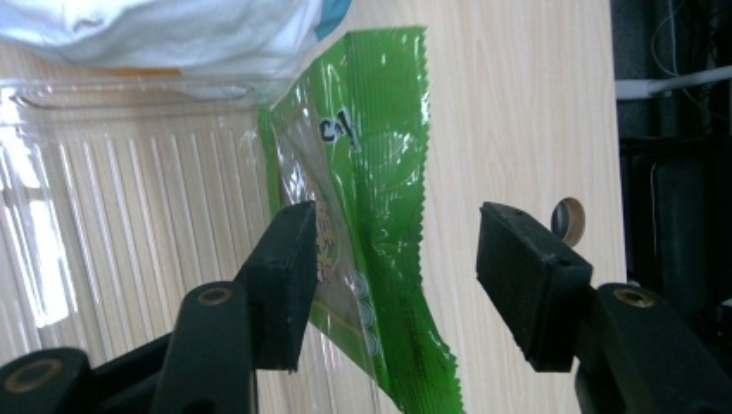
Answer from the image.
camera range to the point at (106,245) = 20 centimeters.
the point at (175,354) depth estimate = 5 centimeters.
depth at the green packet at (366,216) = 11 centimeters.
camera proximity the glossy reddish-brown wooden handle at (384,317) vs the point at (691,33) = Not in frame.
